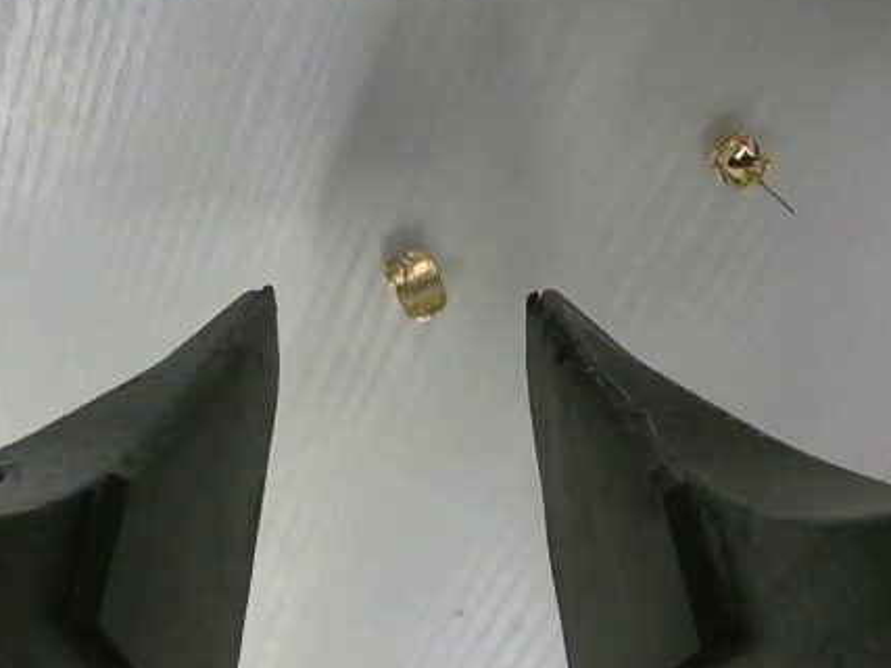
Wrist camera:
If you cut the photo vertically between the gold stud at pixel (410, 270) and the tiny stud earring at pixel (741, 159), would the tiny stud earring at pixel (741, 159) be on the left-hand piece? no
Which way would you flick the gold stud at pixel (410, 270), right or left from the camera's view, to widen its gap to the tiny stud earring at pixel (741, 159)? left
